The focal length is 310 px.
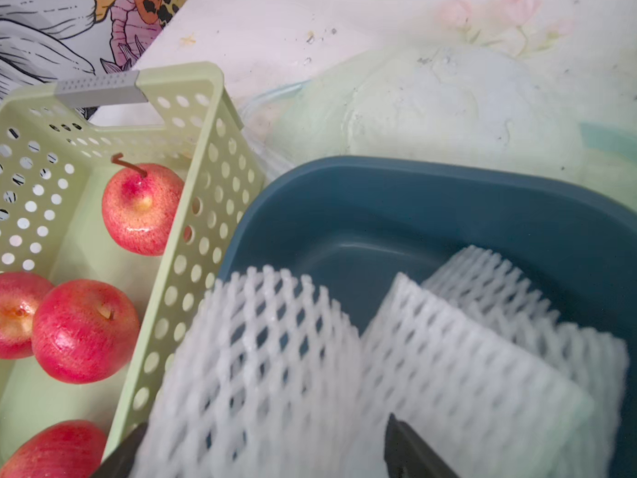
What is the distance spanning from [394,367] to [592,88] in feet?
0.663

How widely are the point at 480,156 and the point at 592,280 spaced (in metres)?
0.100

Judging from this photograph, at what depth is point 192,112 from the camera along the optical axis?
7.34 inches

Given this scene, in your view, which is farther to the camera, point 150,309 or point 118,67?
point 118,67

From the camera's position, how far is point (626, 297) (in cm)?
11.8

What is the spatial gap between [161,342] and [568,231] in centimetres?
16.7

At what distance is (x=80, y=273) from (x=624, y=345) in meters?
0.334

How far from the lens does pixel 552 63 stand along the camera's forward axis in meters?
0.220

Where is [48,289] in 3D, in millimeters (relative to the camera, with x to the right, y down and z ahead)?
(-209, 36, 207)

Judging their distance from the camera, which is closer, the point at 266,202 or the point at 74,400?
the point at 266,202

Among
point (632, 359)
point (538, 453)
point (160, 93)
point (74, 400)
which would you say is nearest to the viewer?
point (538, 453)

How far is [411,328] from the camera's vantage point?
0.117 metres

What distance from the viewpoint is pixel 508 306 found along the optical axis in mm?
143

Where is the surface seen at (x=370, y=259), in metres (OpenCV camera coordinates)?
(0.029, 0.012, 0.191)

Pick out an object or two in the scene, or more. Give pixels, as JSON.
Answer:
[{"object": "foam net", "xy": [245, 376]}, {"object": "spent nets", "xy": [484, 376]}]

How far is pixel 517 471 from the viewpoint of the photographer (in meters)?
0.093

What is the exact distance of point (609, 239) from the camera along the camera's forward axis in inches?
4.68

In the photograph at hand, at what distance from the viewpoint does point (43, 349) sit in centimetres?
15.7
